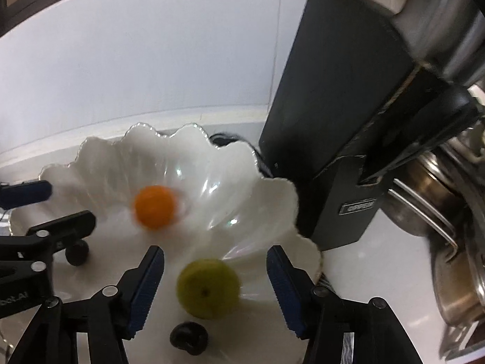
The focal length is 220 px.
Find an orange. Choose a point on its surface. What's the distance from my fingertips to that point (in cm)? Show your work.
Where the fingertips would meet: pixel (217, 250), depth ≈ 12.9 cm
Orange: pixel (155, 202), depth ≈ 20.0 cm
Ahead = object depth - fingertip depth = 20.0 - 12.9 = 7.1 cm
Right of the fingertips ≈ -5.9 cm
Down from the fingertips ≈ -2.6 cm
Total distance = sqrt(ahead^2 + right^2 + down^2) = sqrt(7.1^2 + (-5.9)^2 + (-2.6)^2) = 9.6 cm
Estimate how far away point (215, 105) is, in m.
0.275
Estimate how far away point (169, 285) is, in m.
0.178
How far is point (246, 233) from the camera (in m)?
0.190
